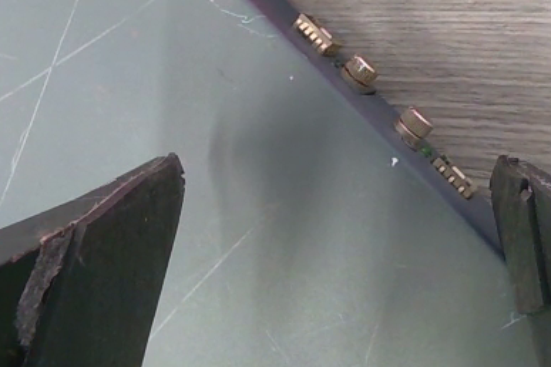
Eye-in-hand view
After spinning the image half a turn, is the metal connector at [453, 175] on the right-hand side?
no
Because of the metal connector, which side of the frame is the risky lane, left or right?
right
